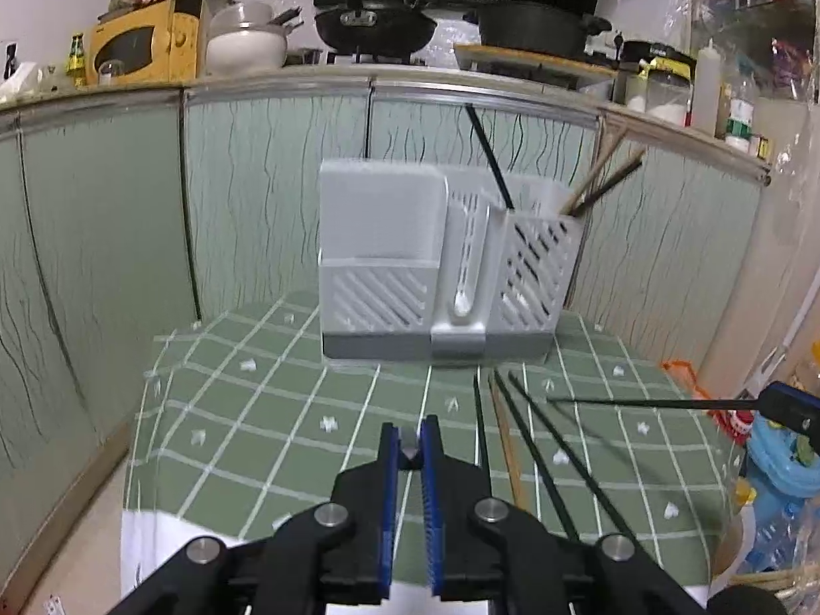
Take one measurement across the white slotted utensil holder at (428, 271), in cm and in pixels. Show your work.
Real size ≈ 19.2 cm
Edges: (447, 360), (451, 166)
Size in the image = √((451 − 447)² + (360 − 166)²) = 194 px
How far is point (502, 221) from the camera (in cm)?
33.3
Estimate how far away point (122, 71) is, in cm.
78.0
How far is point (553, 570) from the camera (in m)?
0.06
